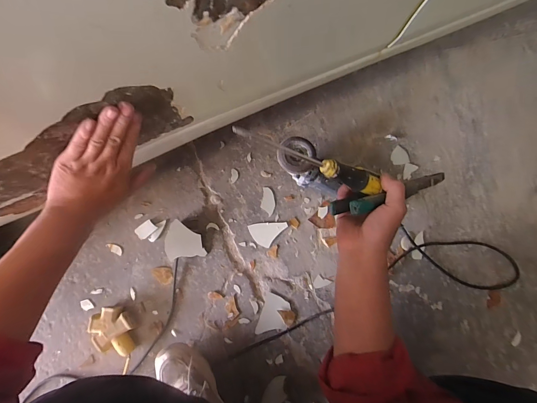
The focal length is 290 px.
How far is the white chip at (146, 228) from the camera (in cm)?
72.1
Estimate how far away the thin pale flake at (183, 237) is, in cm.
70.0
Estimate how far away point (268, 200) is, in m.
0.738
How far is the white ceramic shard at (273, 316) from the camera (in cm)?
68.0
